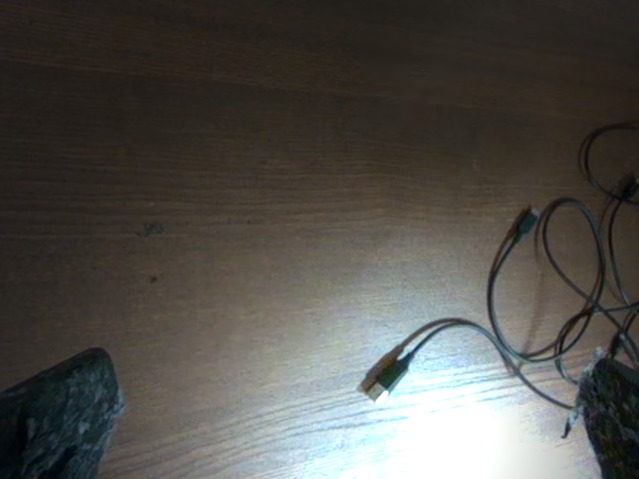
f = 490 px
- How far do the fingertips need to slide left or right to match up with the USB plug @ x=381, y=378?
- 16 mm to the right.
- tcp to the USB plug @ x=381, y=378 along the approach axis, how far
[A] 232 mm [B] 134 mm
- A
